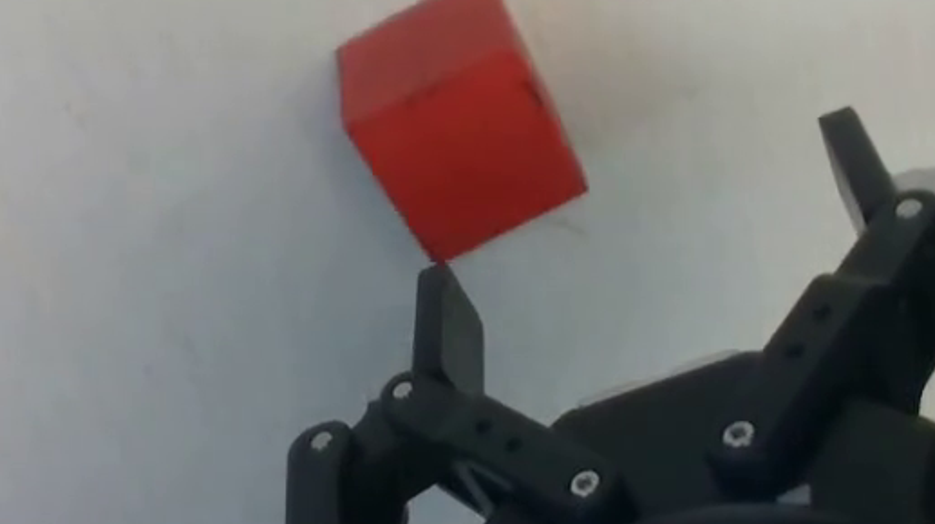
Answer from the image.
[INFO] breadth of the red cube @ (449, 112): 4.8 cm
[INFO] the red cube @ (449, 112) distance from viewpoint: 27.7 cm
